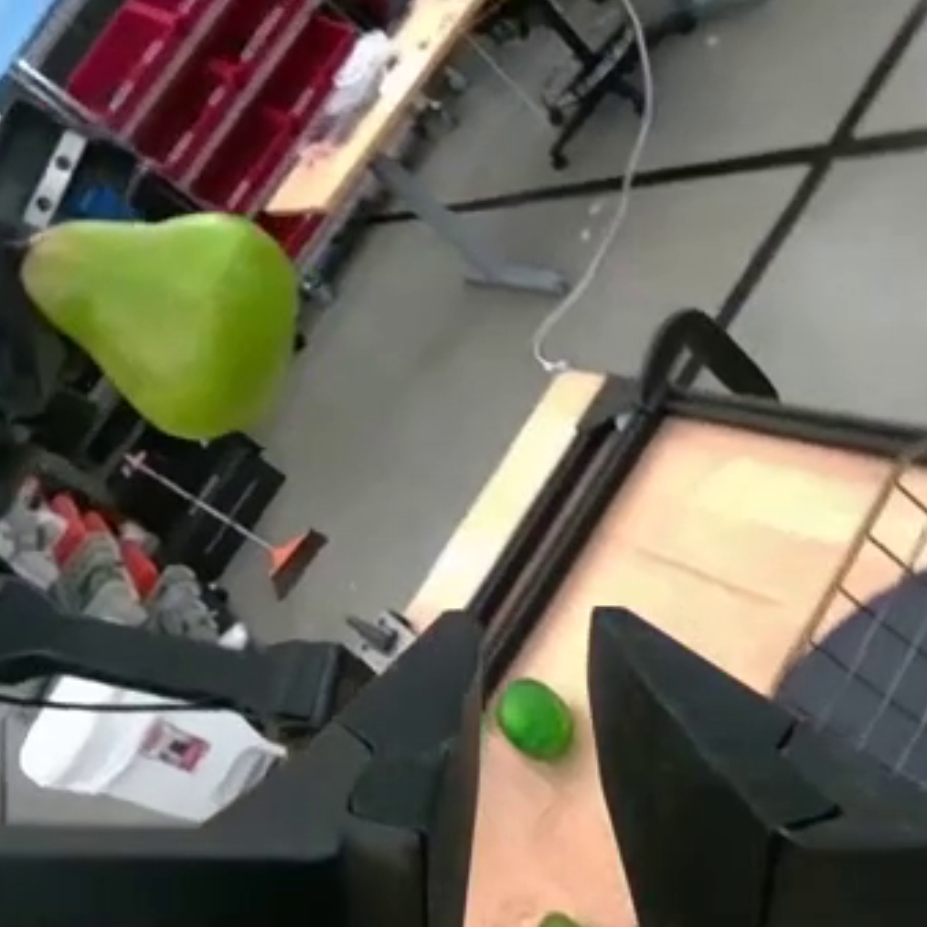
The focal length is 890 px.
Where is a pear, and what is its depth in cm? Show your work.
Pixel: (171, 294)
Endpoints: (58, 327), (294, 327)
Span in pixels = 294 − 58 = 236 px
True span ≈ 7.8 cm
Depth = focal length × true span / span in pixels = 890 × 7.8 / 236 = 29.4 cm
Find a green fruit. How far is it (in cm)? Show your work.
Pixel: (536, 722)
Endpoints: (506, 689), (566, 749)
Span in pixels = √((566 − 506)² + (749 − 689)²) = 85 px
True span ≈ 5.9 cm
Depth = focal length × true span / span in pixels = 890 × 5.9 / 85 = 61.8 cm
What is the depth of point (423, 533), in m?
2.623
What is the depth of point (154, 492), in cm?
372.4
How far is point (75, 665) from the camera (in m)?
0.624
